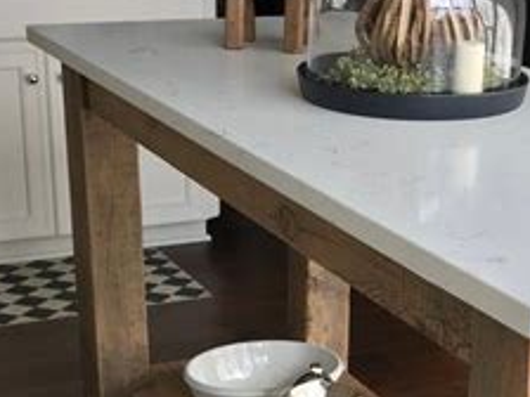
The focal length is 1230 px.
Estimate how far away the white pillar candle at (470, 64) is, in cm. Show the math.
Edge pixels: (470, 40), (468, 94)
Physical span ≈ 7.4 cm
Apparent span = √((470 - 468)² + (94 - 40)²) = 54 px
Depth = focal length · physical span / apparent span = 1230 · 7.4 / 54 = 168.6 cm
